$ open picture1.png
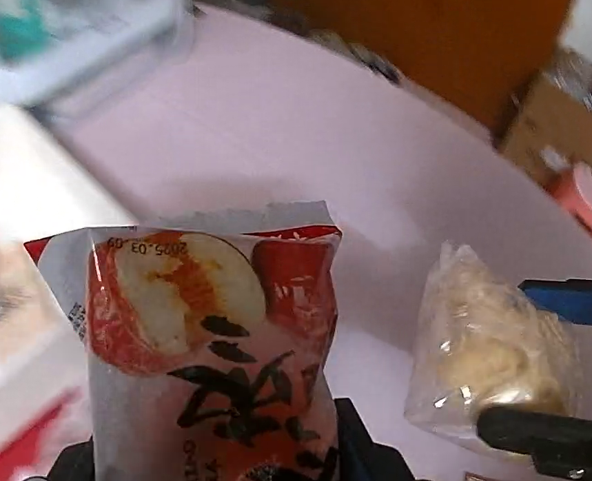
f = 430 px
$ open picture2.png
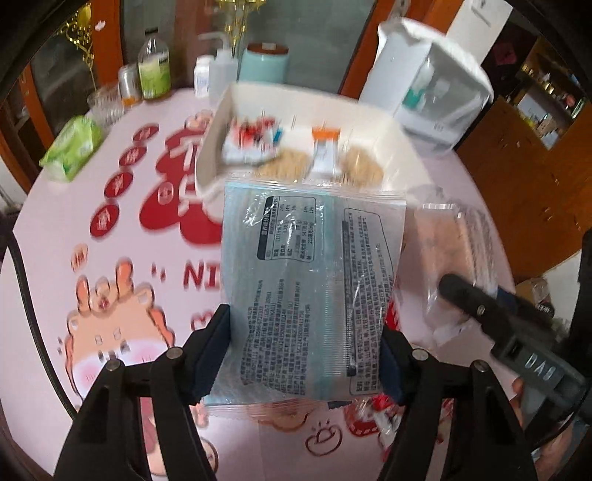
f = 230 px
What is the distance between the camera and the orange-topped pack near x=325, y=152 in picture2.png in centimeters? 34.4 cm.
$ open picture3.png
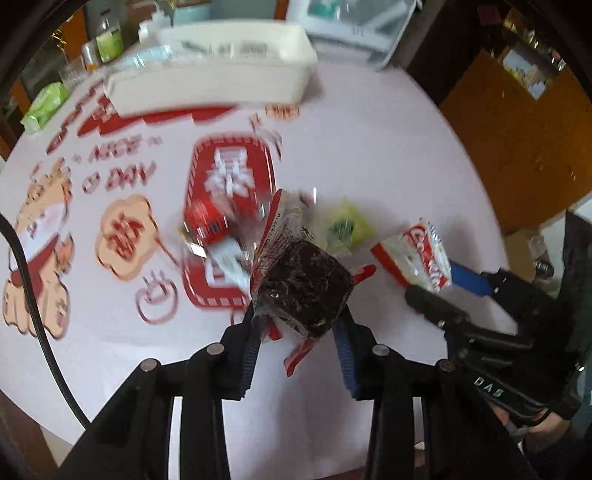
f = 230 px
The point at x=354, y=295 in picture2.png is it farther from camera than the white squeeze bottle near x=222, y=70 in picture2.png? No.
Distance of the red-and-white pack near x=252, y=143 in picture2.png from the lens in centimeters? 28.9 cm.
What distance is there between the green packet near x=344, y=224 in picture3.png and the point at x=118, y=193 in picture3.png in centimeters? 26.2 cm.
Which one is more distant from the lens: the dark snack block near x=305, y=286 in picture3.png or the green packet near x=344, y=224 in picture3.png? The green packet.
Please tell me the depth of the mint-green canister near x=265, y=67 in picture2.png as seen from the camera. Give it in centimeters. 33.9 cm.
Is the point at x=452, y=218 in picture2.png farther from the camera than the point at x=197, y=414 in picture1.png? Yes.
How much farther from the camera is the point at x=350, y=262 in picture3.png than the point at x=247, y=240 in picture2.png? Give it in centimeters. 10.6 cm.
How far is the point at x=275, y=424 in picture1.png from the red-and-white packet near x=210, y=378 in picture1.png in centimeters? 1.7 cm.
